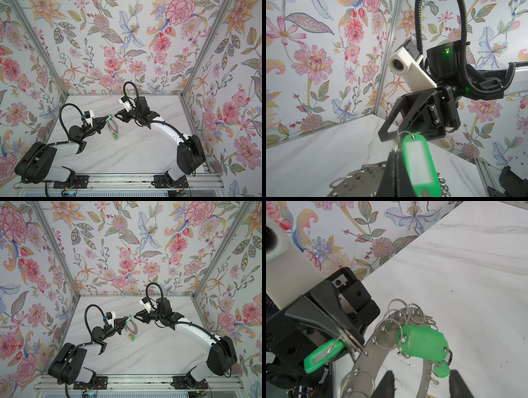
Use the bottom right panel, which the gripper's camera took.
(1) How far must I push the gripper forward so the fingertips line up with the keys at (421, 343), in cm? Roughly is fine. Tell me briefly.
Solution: Approx. 3 centimetres.
